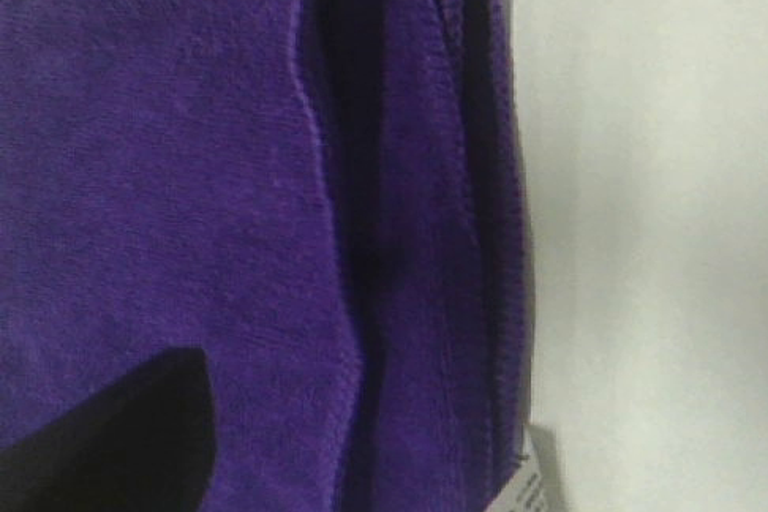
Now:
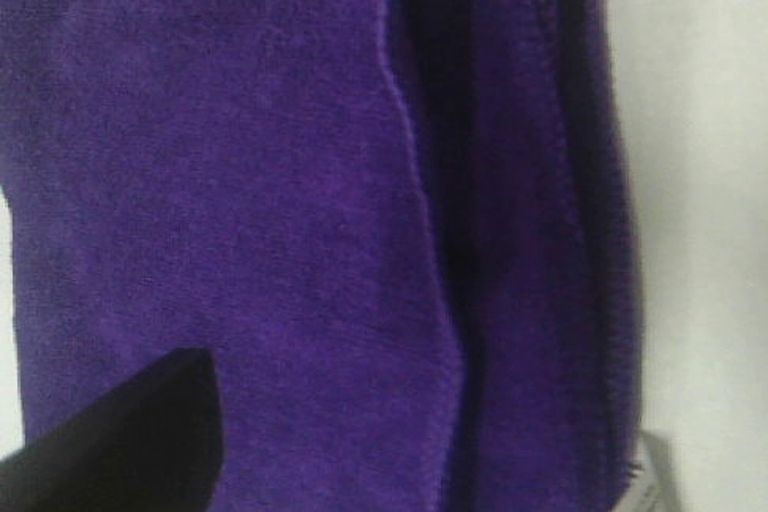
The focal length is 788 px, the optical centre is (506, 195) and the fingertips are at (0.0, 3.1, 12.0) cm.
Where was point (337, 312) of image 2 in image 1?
[243, 313]
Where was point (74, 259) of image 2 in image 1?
out of view
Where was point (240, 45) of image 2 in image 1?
[160, 51]
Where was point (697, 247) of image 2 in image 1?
[584, 251]
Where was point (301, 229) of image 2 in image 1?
[211, 233]
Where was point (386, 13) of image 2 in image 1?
[299, 25]
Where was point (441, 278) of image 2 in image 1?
[344, 280]
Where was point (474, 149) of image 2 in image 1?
[380, 156]
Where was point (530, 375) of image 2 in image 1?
[424, 372]
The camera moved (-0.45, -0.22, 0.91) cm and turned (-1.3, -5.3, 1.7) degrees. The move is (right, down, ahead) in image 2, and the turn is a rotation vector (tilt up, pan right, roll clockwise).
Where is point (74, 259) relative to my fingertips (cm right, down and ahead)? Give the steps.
Same point in image 1: out of view, so can't triangulate
Estimated depth ≈ 19.8 cm
Right of the camera ≈ -10.7 cm
Down from the camera ≈ 1.6 cm
From the fingertips = (right, down, depth) - fingertips = (-10.7, 1.6, 19.8) - (0.0, 3.1, 12.0) = (-10.7, -1.5, 7.8) cm
If I closed now, would that point be between the fingertips? no
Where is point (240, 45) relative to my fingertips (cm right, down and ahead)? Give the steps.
Same point in image 1: (160, 51)
Lens distortion: small
Corrected for the turn = (160, 51) rotated by (1.3, 5.3, -1.7) degrees = (238, 47)
Parallax in x = 238 - 240 = -2 px, too small to triangulate
Estimated depth ≈ 15.4 cm
Right of the camera = (x - centre x) × depth / focal length = (240 - 506) × 15.4 / 788 = -5.2 cm
Down from the camera = (y - centre y) × depth / focal length = (45 - 195) × 15.4 / 788 = -2.9 cm
From the fingertips = (right, down, depth) - fingertips = (-5.2, -2.9, 15.4) - (0.0, 3.1, 12.0) = (-5.2, -6.0, 3.4) cm
If I closed now, would that point be between the fingertips? no
